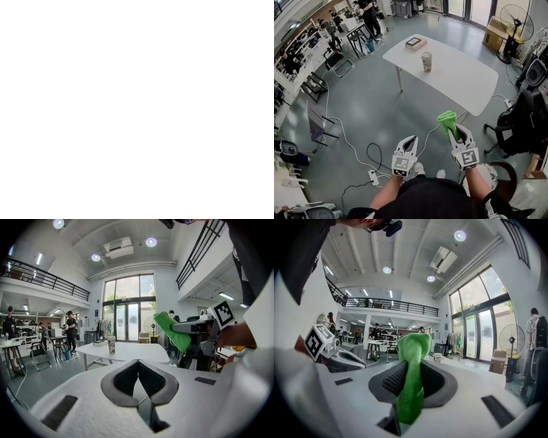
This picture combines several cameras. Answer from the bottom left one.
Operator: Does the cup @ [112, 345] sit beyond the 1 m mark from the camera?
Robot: no
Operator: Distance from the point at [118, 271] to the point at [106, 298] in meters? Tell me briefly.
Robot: roughly 2.07 m
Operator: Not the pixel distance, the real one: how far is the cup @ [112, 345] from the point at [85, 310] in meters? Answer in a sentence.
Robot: They're about 5.19 m apart.
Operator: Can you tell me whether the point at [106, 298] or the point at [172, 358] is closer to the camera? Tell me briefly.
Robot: The point at [172, 358], by the look of it.
